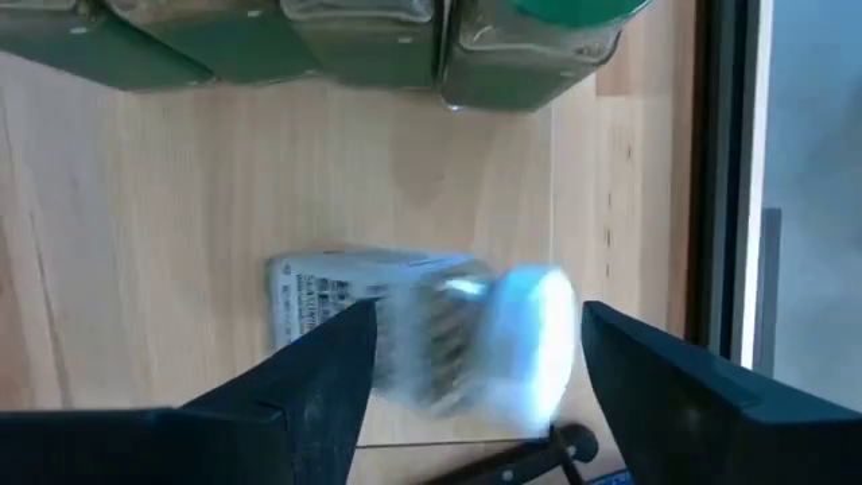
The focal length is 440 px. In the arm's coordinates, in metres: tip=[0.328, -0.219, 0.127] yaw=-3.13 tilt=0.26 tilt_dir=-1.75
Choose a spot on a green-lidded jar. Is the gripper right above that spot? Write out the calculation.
Green-lidded jar: pixel (528, 46)
Where the gripper would land: (478, 310)
Gap right in the picture ≈ 0.010 m
Gap up in the picture ≈ 0.064 m
Picture right, in the arm's axes = (cos(yaw), sin(yaw)) = (cos(-3.13), sin(-3.13)) = (-1.000, -0.012)
Picture up, in the arm's axes = (-sin(yaw), cos(yaw)) = (0.012, -1.000)
Move = gap right × picture right + gap up × picture up = 0.010 × (-1.000, -0.012) + 0.064 × (0.012, -1.000) = (-0.009, -0.064) m
New position = tip + move = (0.328, -0.219) + (-0.009, -0.064) = (0.319, -0.283) m
Length of the move = √((-0.009)² + (-0.064)²) = 0.065 m
Lined up (within 0.02 m)? 0.065 ≥ 0.02, so no
